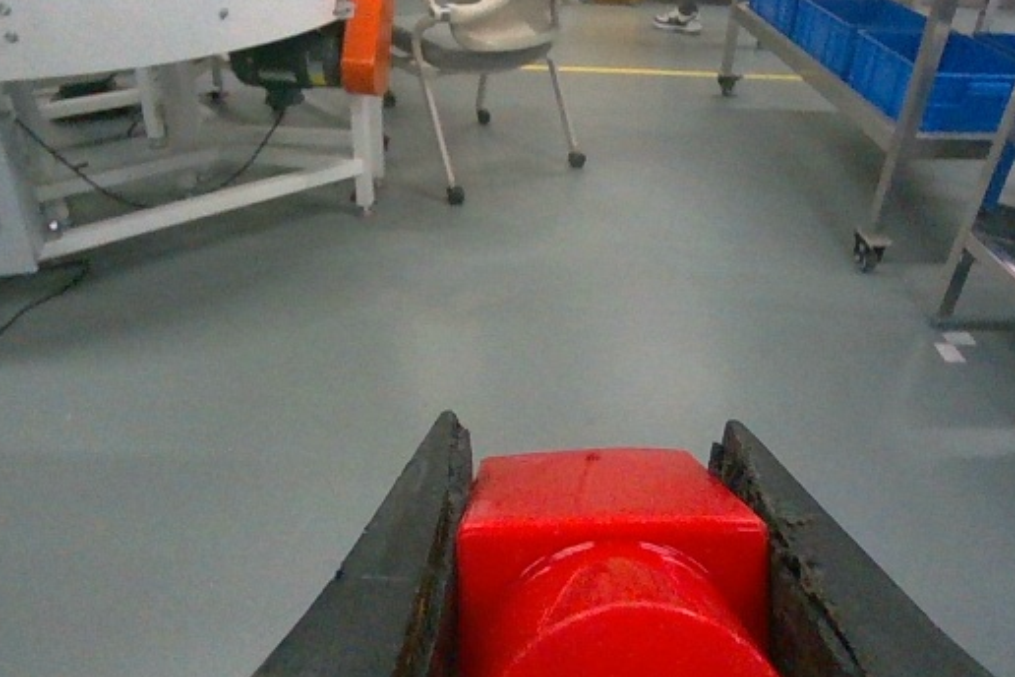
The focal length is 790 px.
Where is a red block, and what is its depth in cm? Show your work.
Location: (606, 565)
Opposite edges: (459, 584), (768, 584)
Span in pixels = 768 - 459 = 309 px
Actual span ≈ 2.9 cm
Distance from the camera = focal length · actual span / span in pixels = 790 · 2.9 / 309 = 7.4 cm
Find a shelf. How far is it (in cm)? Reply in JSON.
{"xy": [901, 136], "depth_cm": 196.6}
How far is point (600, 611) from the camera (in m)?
0.061
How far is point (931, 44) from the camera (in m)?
1.854
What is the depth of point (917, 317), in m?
1.977
